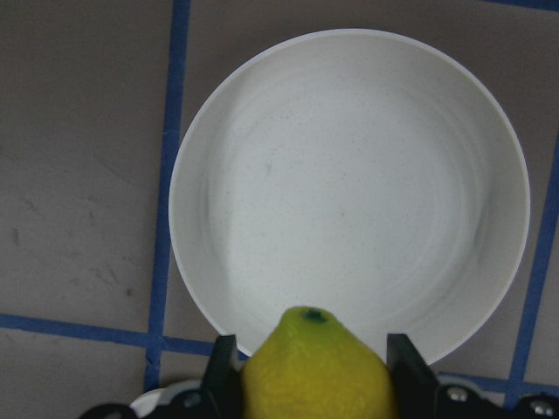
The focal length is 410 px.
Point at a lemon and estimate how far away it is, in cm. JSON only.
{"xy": [311, 370], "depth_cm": 12.1}
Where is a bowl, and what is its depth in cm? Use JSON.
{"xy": [350, 178], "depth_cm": 24.3}
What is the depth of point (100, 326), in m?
0.263
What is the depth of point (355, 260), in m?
0.250
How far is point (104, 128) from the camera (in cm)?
24.4
